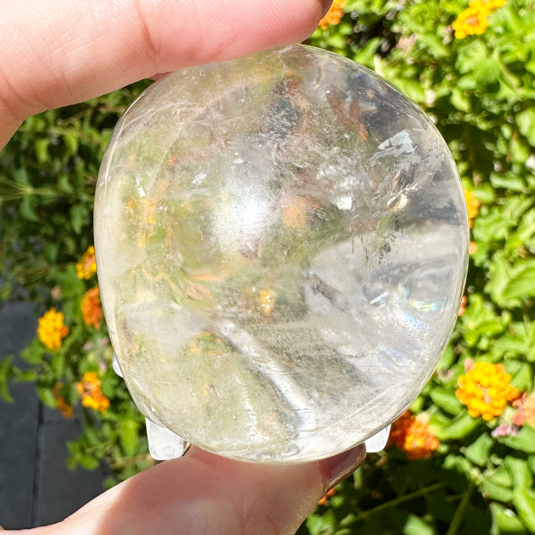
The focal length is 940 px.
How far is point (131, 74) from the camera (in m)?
0.352
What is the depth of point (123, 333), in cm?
32.4
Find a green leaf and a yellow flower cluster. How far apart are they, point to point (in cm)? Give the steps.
Green leaf: at (458, 428), depth: about 41.8 cm
Yellow flower cluster: at (486, 390), depth: about 40.1 cm
Difference in the image plane: about 2.1 cm
Depth difference = 41.8 - 40.1 = 1.7 cm
Total distance = sqrt(difference in the image plane^2 + depth difference^2) = sqrt(2.1^2 + 1.7^2) = 2.7 cm
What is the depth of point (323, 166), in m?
0.306
